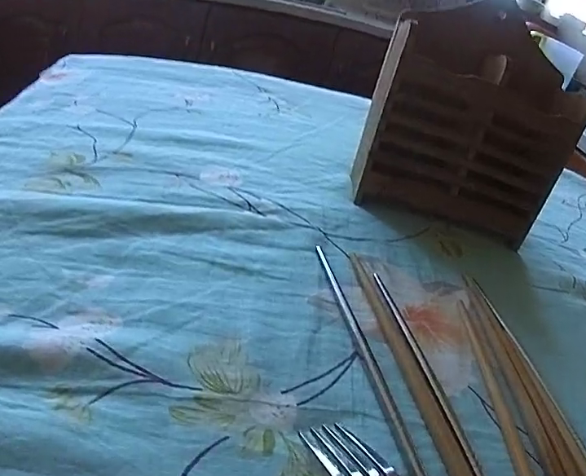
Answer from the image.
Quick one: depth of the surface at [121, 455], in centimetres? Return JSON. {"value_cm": 17.0}
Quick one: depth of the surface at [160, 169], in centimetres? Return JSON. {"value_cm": 37.0}
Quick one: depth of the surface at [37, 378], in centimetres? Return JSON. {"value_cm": 19.0}
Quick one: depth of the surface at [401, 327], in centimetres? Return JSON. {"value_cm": 27.4}
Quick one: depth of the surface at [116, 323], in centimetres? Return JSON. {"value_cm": 22.9}
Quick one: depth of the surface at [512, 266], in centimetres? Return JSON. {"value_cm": 37.7}
